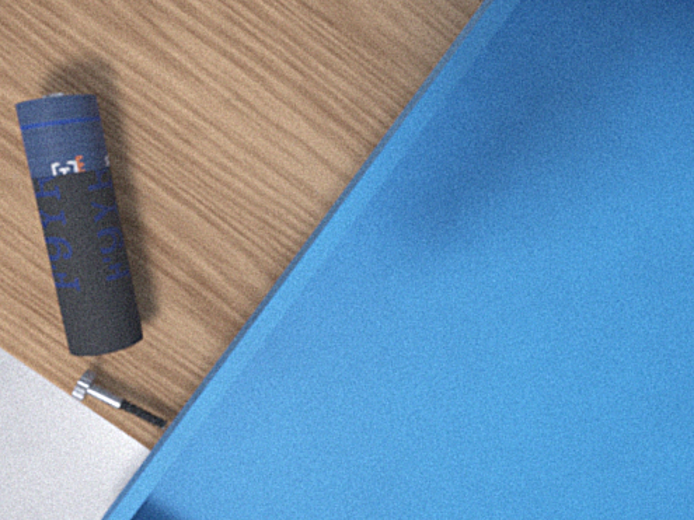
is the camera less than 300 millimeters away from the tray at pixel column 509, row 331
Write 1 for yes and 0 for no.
1

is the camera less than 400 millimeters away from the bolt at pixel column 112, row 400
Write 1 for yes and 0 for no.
1

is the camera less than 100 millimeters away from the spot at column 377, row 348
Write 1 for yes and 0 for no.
0

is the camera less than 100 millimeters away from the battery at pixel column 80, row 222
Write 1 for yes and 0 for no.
0

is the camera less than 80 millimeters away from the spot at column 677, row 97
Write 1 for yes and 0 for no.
0

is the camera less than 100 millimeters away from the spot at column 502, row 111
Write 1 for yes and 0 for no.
0

